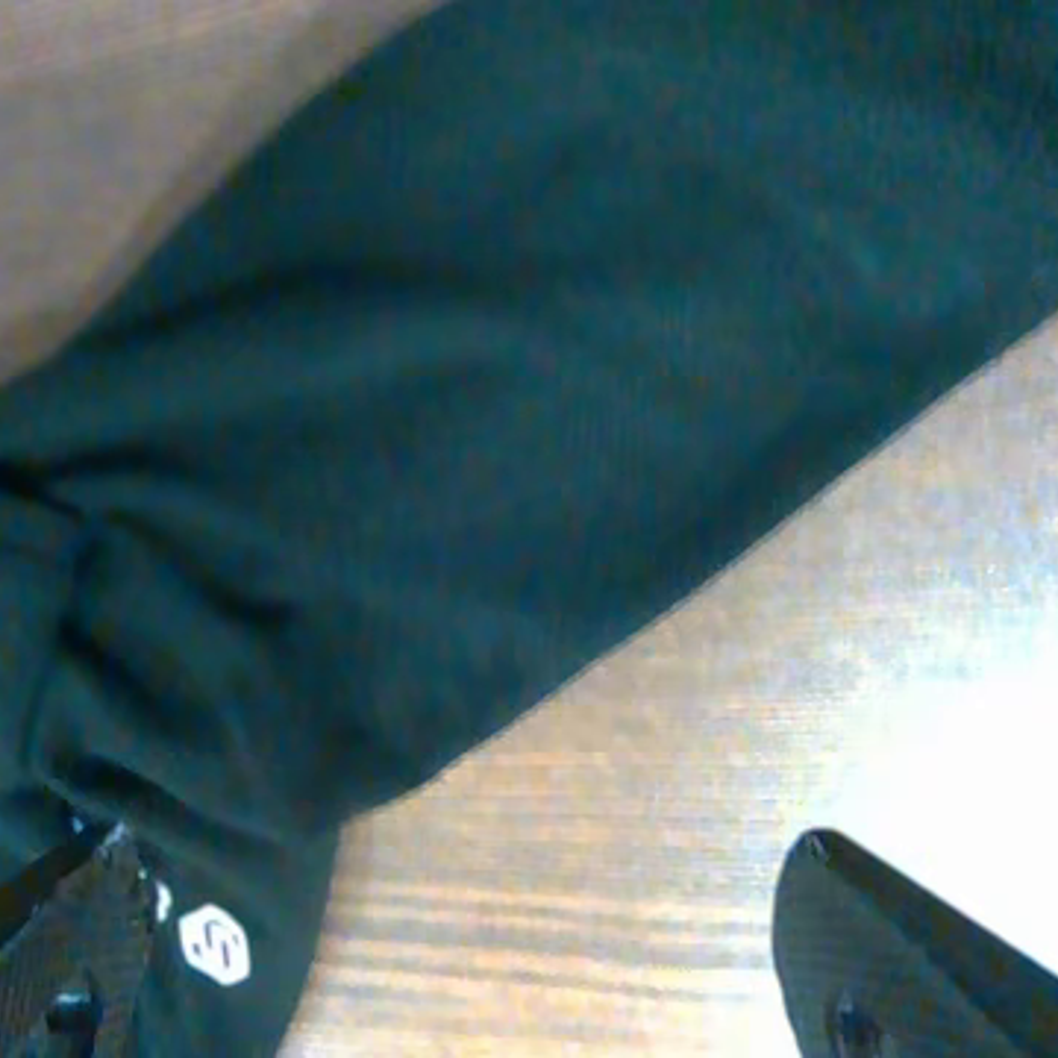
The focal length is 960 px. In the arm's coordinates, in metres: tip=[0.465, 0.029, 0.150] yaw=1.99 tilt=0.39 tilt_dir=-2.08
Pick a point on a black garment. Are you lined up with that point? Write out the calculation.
Black garment: at (639, 236)
Spot straight below the gripper: (606, 599)
Offset right in the image ≈ 0.006 m
Offset up in the image ≈ 0.087 m
Image right, in the arm's axes = (cos(yaw), sin(yaw)) = (cos(1.99), sin(1.99)) = (-0.407, 0.913)
Image up, in the arm's axes = (-sin(yaw), cos(yaw)) = (-0.913, -0.407)
Move = offset right * image right + offset up * image up = 0.006 * (-0.407, 0.913) + 0.087 * (-0.913, -0.407) = (-0.082, -0.030) m
New position = tip + move = (0.465, 0.029) + (-0.082, -0.030) = (0.383, -0.001) m
Distance to move = sqrt((-0.082)^2 + (-0.030)^2) = 0.087 m
Lined up (within 0.02 m)? 0.087 >= 0.02, so no
